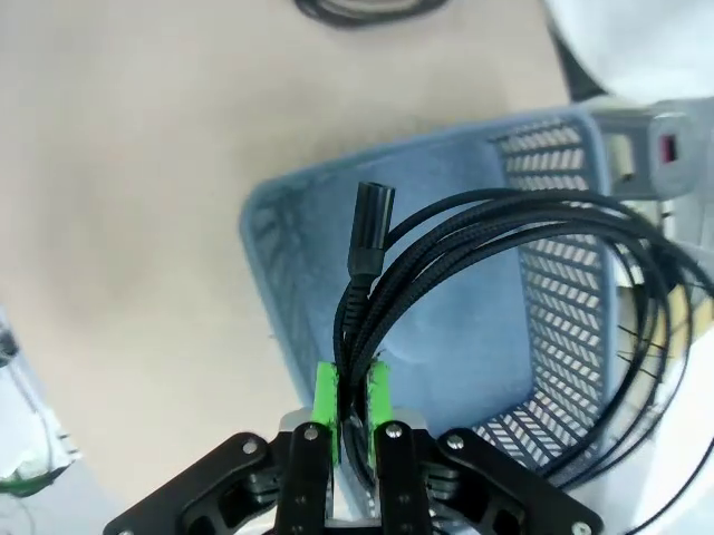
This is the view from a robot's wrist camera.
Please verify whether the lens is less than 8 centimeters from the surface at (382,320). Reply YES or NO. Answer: NO
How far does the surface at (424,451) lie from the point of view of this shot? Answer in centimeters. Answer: about 9.9 centimeters
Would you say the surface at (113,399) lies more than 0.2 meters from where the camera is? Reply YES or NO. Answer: YES
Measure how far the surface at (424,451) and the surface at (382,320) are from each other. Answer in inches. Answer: about 2.0 inches
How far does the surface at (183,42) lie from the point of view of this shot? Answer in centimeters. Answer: about 26.7 centimeters
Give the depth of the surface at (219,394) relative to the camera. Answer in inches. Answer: about 13.6 inches
